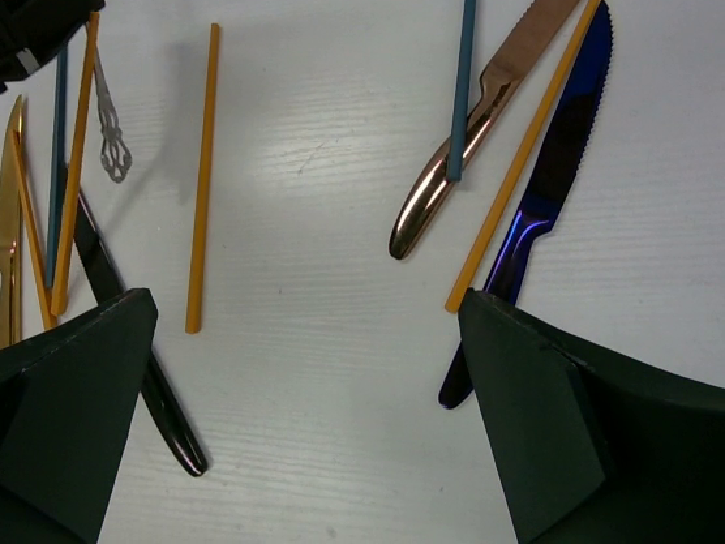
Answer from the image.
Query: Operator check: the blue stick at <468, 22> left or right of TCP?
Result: Right for the blue stick at <468, 22>.
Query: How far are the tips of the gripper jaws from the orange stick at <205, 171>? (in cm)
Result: The orange stick at <205, 171> is 17.7 cm away.
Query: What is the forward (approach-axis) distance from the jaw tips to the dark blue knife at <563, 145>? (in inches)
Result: Approx. 4.4 in.
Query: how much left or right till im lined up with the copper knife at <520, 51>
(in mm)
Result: 108 mm to the right.
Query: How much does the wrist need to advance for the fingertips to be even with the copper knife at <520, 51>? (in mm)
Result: Around 155 mm to go.
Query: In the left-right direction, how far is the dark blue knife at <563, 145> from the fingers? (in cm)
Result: Around 12.6 cm to the right.
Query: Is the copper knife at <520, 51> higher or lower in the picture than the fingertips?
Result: In the picture, the copper knife at <520, 51> appears higher than the fingertips.
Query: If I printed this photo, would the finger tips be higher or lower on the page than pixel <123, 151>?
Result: The finger tips are lower in the photo.
